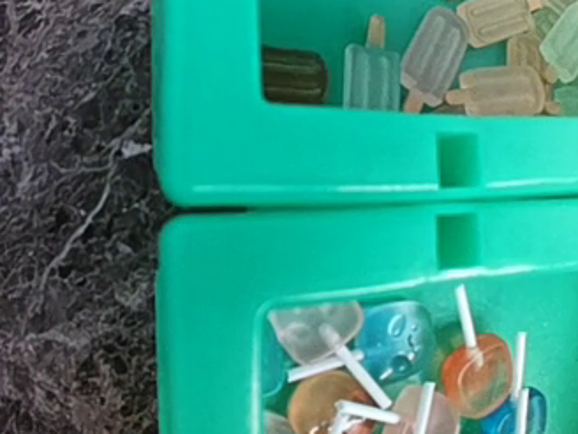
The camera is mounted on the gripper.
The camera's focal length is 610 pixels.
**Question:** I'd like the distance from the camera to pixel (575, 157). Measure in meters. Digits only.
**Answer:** 0.079

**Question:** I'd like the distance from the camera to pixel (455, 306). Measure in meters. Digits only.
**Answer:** 0.157

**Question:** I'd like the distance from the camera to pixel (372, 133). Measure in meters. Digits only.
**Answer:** 0.068

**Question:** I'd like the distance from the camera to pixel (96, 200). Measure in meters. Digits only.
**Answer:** 0.165

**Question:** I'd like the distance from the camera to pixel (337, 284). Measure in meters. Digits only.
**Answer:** 0.068

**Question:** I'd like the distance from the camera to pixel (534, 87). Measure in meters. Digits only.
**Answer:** 0.165

